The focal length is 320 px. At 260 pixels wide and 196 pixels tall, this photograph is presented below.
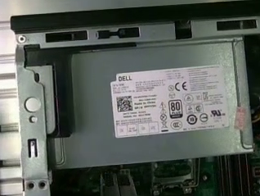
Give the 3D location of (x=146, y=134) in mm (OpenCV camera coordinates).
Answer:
(10, 24, 223)

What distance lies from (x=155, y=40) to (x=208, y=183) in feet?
0.726

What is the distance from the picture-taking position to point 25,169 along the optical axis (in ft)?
0.652

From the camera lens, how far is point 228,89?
0.228m

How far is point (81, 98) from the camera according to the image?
0.215 meters

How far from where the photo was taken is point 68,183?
0.354 metres

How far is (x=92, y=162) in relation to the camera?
0.718 feet

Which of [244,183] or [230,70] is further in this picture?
[244,183]

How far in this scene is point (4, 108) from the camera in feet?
1.184

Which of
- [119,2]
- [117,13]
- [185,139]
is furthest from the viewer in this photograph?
[119,2]

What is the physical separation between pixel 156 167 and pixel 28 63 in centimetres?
21.1

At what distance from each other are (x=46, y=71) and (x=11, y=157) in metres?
0.203

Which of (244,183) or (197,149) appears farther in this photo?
(244,183)

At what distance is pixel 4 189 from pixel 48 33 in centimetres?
23.7

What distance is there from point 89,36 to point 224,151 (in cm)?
11.9

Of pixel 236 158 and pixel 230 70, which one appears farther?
pixel 236 158

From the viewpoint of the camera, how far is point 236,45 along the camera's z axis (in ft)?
0.745

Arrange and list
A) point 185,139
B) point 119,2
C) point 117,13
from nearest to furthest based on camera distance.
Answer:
point 117,13
point 185,139
point 119,2

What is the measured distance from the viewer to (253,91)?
38.1cm

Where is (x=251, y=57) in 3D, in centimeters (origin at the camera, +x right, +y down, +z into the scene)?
(13.7, -4.6, 37.8)

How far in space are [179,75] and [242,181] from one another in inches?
8.09

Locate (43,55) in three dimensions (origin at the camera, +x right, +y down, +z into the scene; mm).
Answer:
(-56, -27, 201)

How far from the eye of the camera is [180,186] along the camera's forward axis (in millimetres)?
368
